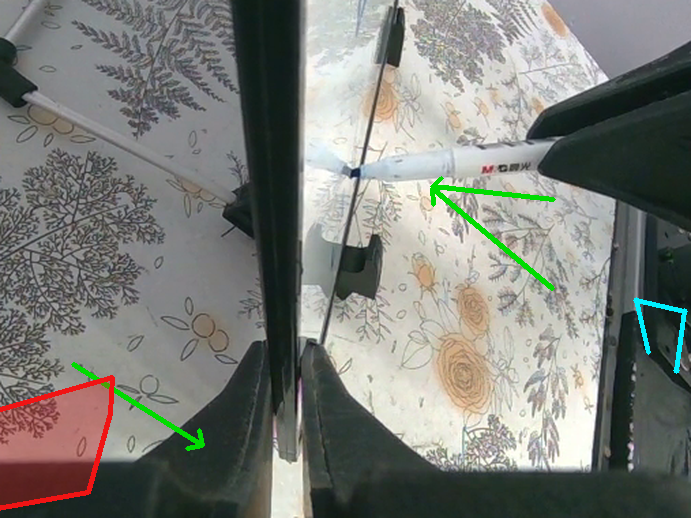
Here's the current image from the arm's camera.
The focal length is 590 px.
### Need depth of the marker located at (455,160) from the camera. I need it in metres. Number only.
0.187

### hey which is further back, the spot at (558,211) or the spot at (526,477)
spot at (558,211)

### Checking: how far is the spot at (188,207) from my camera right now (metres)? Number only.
0.229

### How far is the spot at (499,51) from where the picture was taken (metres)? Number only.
0.498

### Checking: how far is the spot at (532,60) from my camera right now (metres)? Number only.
0.538

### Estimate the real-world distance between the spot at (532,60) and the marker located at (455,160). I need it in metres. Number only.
0.400

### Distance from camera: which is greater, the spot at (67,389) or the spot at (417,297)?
spot at (417,297)

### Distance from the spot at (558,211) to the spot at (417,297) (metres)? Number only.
0.198

